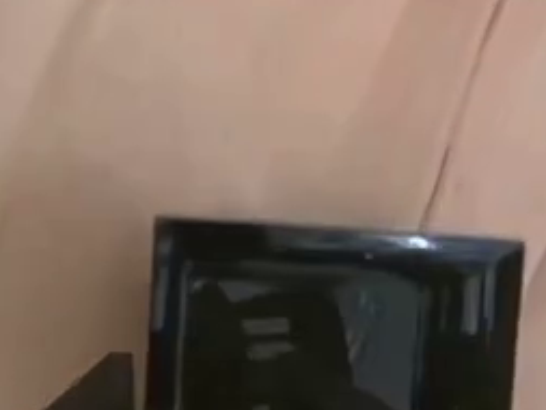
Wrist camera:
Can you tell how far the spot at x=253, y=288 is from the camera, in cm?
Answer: 10.8
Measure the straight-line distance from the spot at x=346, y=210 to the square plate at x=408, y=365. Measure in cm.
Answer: 3.0
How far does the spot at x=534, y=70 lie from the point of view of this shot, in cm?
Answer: 14.5
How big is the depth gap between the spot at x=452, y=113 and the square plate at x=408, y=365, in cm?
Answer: 2.3
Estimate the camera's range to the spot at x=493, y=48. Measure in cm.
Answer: 14.2
